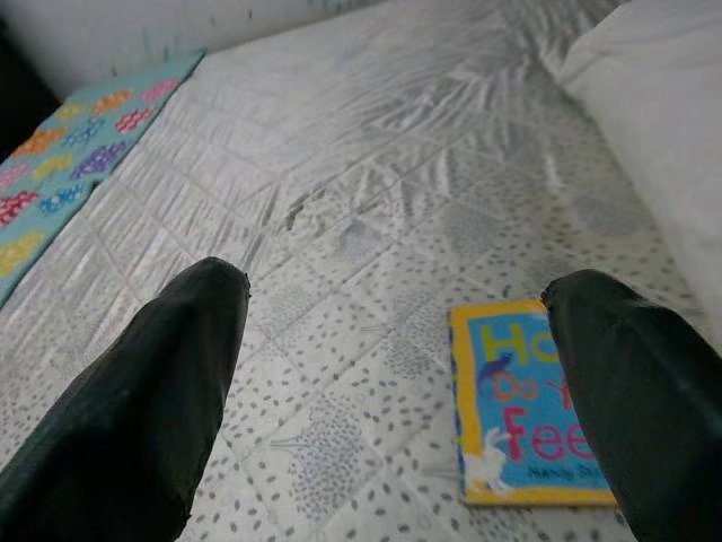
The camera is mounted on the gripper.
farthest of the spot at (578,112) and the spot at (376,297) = spot at (578,112)
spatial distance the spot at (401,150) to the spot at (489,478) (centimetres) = 52
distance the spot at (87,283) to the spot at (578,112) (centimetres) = 80
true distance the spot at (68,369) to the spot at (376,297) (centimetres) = 43
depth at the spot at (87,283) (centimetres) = 74
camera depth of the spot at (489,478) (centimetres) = 36
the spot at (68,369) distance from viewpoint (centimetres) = 61
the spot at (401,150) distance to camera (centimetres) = 73
